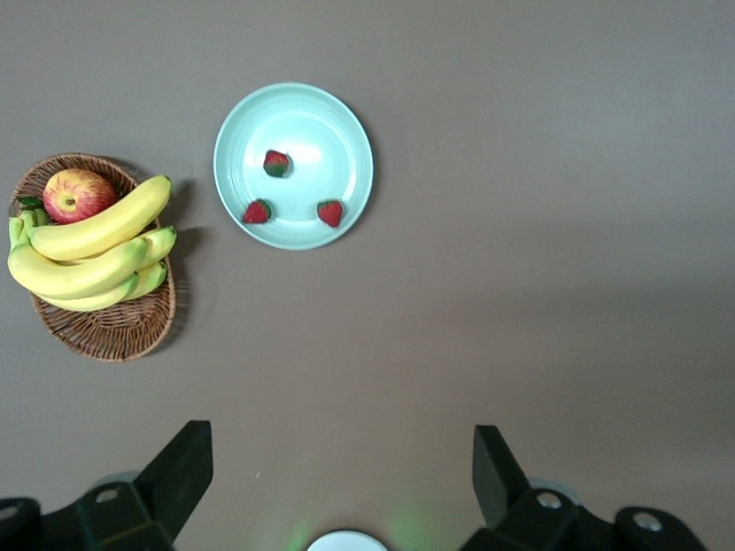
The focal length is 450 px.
Sweeping your eyes left to right across the picture, which one do you see second, the small red strawberry at (330, 209) or the red apple? Answer: the small red strawberry
After setting the jaws for the plate at (294, 119) and then reaching for the red apple, is the jaw gap too wide or too narrow? Answer: too wide
If you read the photo like a line of Hebrew text, does the red apple come after or before the middle? Answer: after
